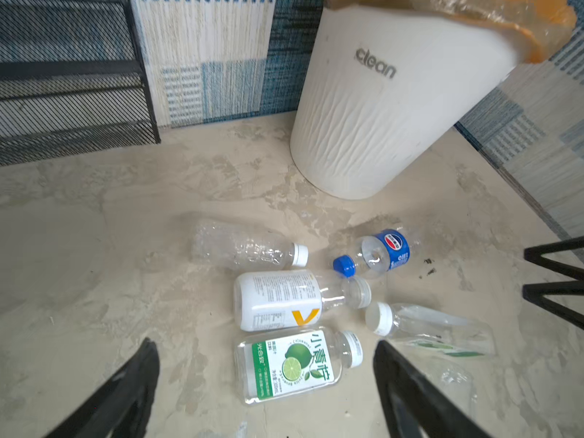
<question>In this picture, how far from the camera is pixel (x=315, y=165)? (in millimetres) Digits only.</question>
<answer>442</answer>
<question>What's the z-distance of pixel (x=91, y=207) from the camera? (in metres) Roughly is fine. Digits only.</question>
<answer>0.35</answer>
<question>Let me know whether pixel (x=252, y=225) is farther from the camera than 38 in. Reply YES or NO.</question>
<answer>NO</answer>
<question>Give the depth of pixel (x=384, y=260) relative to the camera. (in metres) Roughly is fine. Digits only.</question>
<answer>0.38</answer>
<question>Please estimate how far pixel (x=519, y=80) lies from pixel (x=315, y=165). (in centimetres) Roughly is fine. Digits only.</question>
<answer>60</answer>
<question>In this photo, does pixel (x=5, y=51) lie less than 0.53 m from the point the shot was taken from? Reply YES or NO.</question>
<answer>YES</answer>
